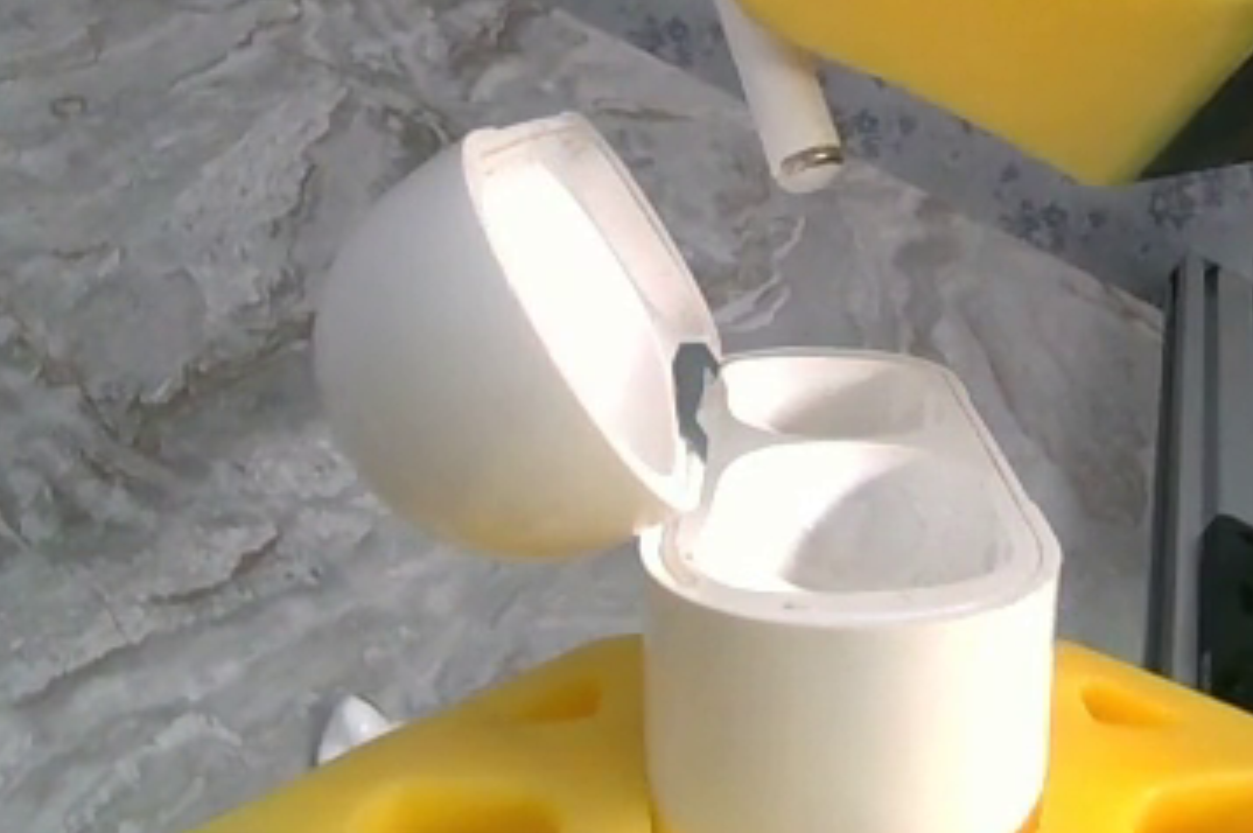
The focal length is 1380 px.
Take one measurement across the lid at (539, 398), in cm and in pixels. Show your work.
True size: about 2.0 cm
Endpoints: (408, 180), (622, 537)
Size in pixels = sqrt((622 - 408)^2 + (537 - 180)^2) = 416 px
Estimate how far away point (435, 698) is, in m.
0.371
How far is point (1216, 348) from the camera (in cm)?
68.0
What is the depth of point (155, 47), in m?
0.548
